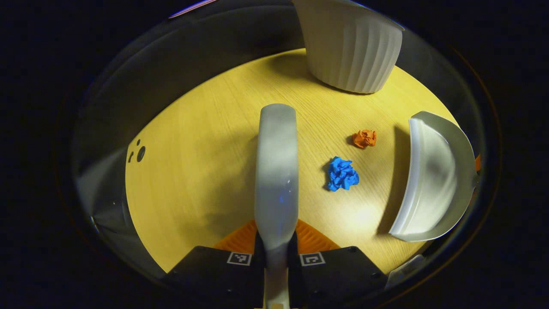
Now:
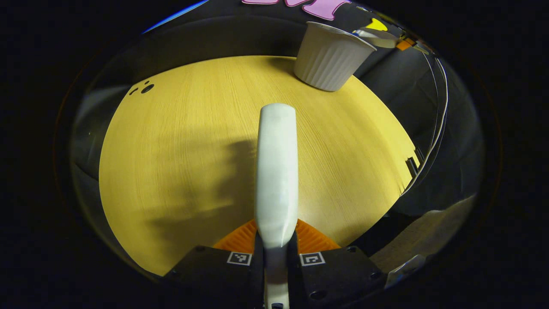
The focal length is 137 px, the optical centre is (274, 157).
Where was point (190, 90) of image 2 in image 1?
[185, 151]
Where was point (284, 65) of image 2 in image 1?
[293, 67]
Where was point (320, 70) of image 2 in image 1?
[345, 64]
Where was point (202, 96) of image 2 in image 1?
[203, 161]
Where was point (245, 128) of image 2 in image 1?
hidden
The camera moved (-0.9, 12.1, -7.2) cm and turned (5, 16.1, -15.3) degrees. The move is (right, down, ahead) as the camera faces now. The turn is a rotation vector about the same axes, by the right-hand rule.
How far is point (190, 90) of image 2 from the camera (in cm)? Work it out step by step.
In image 1: (185, 151)
Lens distortion: too large to triangulate
Depth by eye ≈ 21.9 cm
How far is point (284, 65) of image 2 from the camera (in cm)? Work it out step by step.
In image 1: (293, 67)
Lens distortion: too large to triangulate
Depth by eye ≈ 33.3 cm
